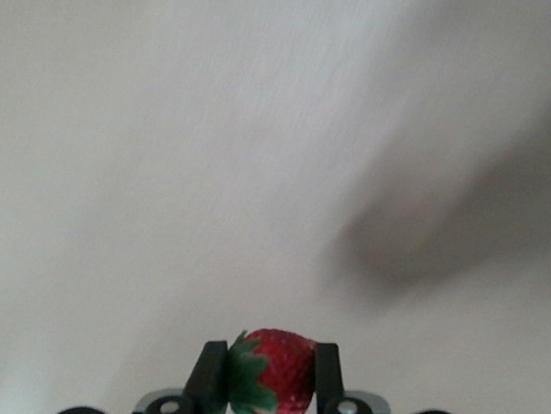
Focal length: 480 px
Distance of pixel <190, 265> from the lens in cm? approximately 23.7 cm
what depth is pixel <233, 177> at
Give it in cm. approximately 21.1 cm
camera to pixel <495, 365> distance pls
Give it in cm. approximately 19.8 cm
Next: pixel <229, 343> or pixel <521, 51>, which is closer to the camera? pixel <521, 51>
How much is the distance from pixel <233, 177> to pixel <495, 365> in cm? approximately 13.8 cm
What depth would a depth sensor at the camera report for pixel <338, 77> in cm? approximately 18.0 cm
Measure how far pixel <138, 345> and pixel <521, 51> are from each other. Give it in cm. approximately 23.3 cm
